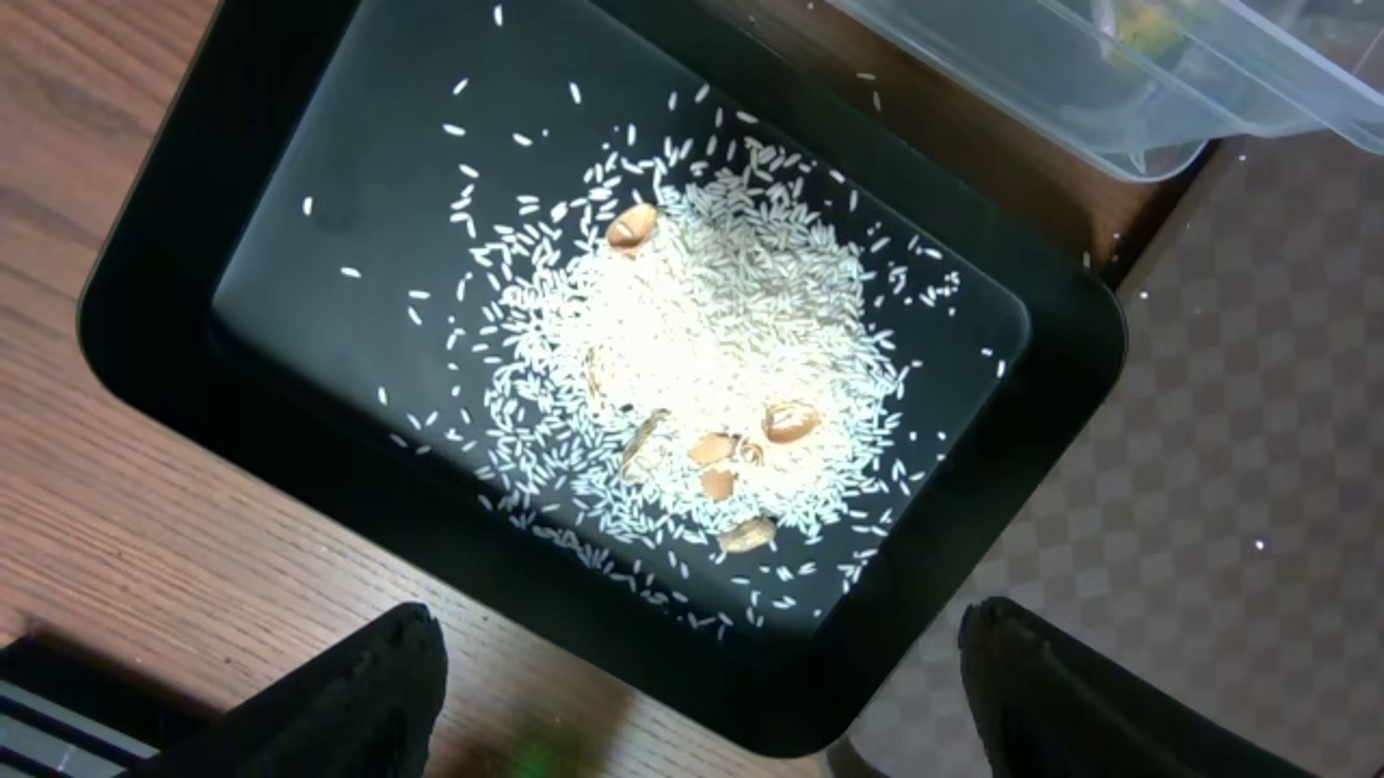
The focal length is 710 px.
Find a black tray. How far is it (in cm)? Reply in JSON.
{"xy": [150, 325], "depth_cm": 22.1}
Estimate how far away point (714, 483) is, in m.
0.25
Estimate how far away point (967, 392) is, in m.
0.25
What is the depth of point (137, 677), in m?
0.27
